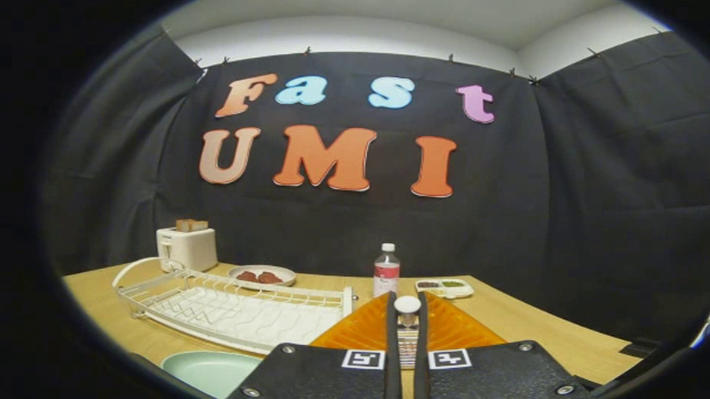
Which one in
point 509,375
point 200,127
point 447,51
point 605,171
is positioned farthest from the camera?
point 447,51

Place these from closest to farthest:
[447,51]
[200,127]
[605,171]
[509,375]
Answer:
[509,375]
[605,171]
[200,127]
[447,51]

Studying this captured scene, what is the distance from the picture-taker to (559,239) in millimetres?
723

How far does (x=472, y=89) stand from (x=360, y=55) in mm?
492

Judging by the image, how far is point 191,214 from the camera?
0.82 meters

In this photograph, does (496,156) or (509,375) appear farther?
(496,156)

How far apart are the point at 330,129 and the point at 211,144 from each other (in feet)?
1.57

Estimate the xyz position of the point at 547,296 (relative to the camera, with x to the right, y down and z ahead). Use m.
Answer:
(0.754, 0.452, 0.720)

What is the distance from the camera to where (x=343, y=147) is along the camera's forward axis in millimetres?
838

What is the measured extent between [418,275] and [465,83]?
890 millimetres

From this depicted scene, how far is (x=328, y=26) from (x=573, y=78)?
4.466 feet

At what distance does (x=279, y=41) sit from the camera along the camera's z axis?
1125mm

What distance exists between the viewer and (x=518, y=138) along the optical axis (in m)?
0.83

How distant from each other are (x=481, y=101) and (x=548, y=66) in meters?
0.83

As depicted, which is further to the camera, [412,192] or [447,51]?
[447,51]

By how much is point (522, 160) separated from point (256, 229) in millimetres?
1032

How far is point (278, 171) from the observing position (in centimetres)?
83.3

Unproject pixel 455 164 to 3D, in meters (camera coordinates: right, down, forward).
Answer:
(0.347, -0.143, 0.829)

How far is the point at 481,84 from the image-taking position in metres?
0.87

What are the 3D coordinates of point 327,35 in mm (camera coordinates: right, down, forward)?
(-211, -1074, 1152)

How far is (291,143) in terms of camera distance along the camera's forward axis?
84.4 cm

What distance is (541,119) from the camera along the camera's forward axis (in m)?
0.84

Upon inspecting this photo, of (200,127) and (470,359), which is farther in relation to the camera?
(200,127)
